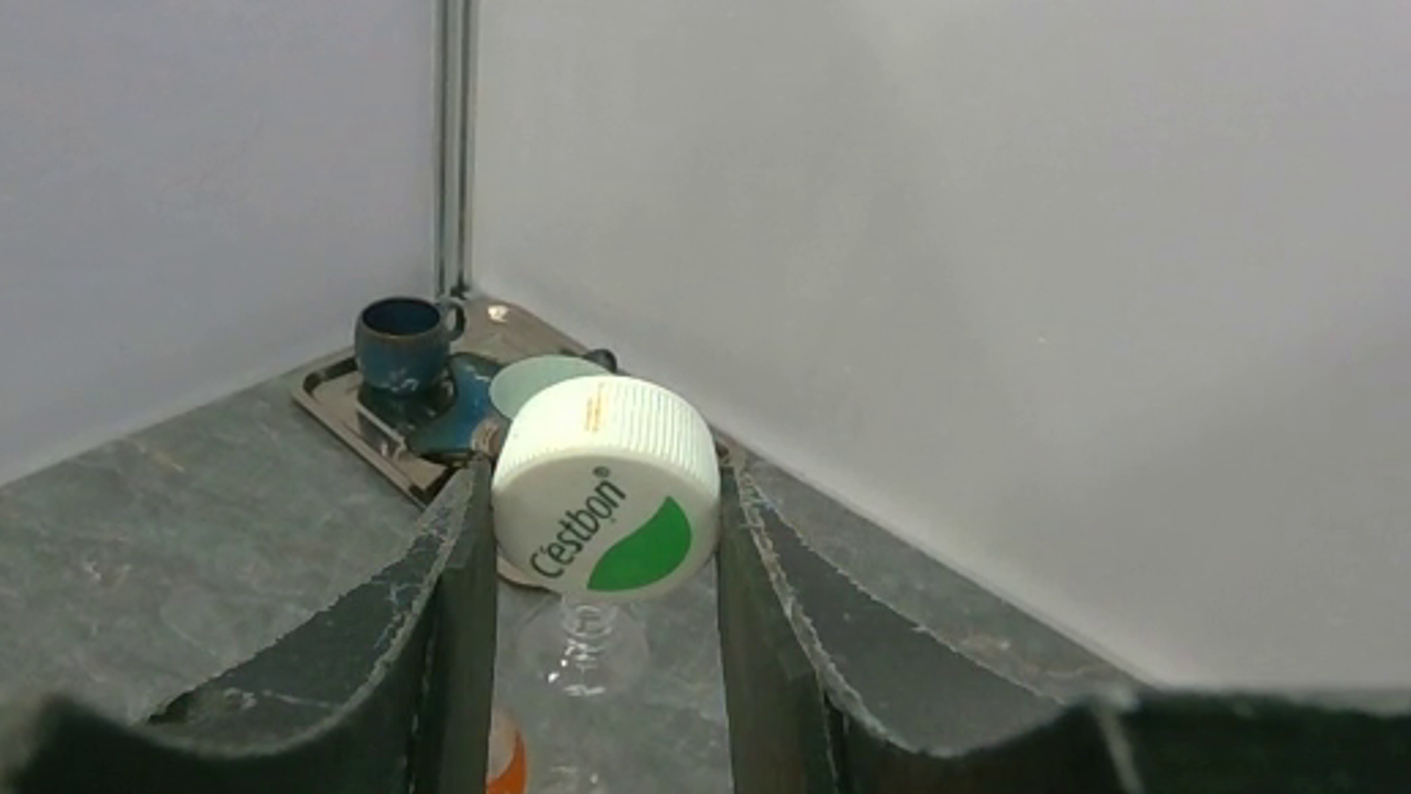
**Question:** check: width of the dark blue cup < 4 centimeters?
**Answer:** no

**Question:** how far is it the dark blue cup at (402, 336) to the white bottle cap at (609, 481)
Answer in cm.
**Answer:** about 80.9 centimeters

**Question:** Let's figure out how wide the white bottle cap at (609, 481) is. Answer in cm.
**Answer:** about 2.8 centimeters

